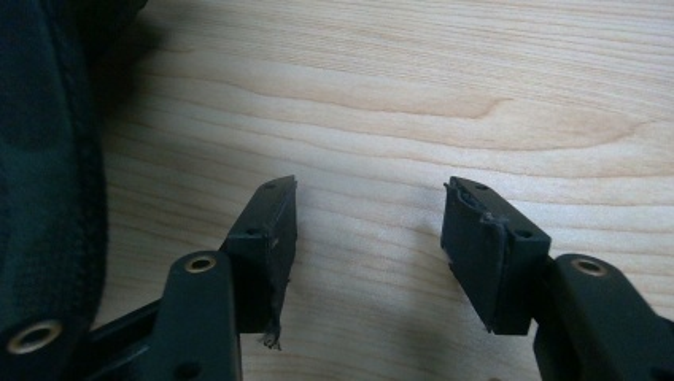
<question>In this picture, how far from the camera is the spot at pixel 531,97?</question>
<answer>5.5 inches</answer>
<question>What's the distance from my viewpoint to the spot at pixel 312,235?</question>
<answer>4.5 inches</answer>
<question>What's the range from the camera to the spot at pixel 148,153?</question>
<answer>5.1 inches</answer>
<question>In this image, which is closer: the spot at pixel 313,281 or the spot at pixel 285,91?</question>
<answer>the spot at pixel 313,281</answer>
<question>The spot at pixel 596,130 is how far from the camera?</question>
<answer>5.2 inches</answer>
